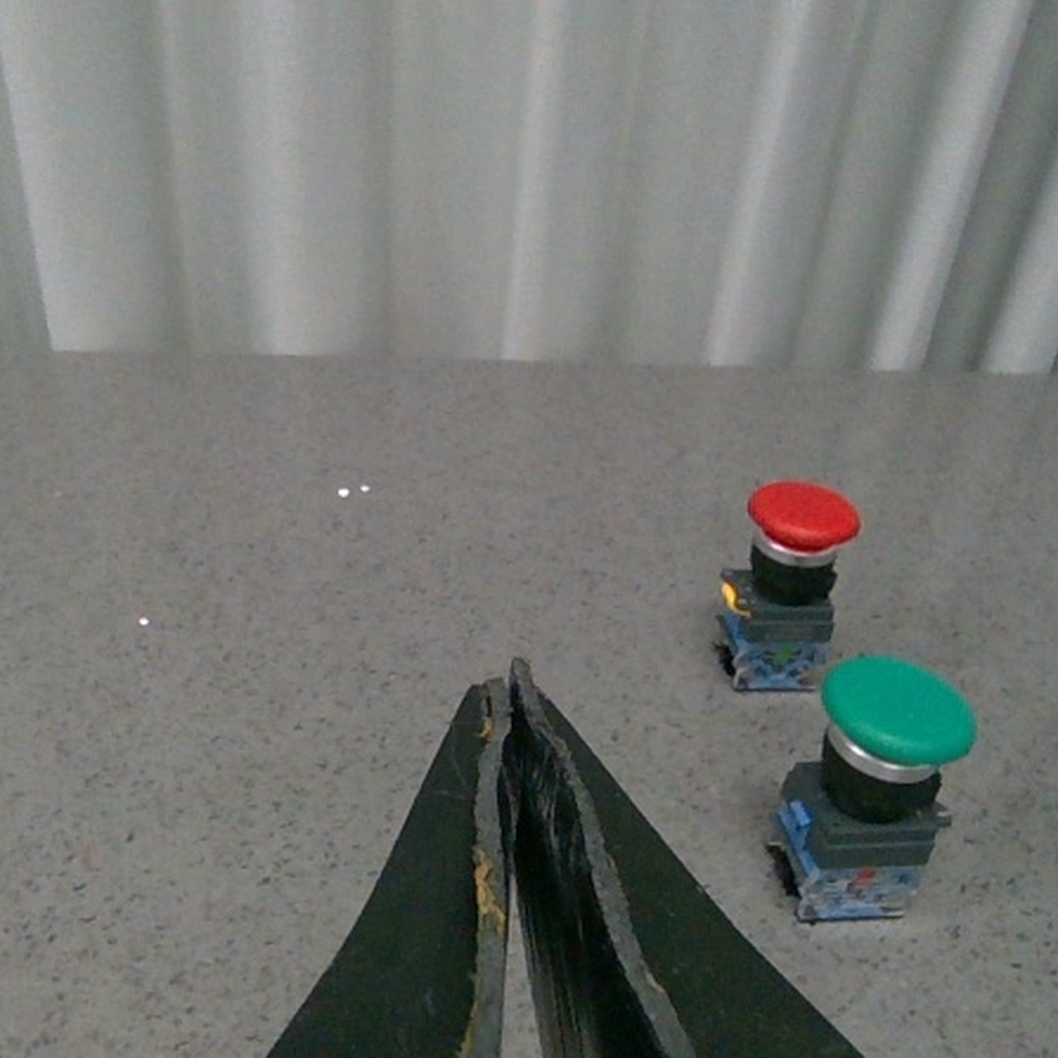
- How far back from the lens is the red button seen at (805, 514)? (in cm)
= 33.1
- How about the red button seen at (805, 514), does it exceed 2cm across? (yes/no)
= Yes.
